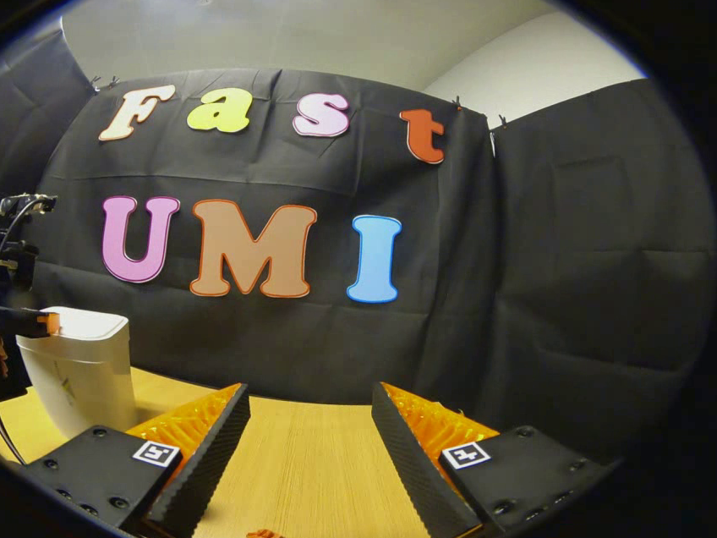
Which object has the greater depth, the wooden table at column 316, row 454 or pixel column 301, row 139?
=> Pixel column 301, row 139, by depth.
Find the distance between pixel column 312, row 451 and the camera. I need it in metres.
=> 0.454 m from the camera.
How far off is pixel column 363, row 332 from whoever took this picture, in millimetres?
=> Looks like 781 mm.
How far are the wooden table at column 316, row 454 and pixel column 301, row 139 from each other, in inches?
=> approx 38.7 in
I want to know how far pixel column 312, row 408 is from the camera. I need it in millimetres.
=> Estimated at 657 mm.
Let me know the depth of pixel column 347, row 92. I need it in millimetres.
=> The camera is 901 mm from pixel column 347, row 92.
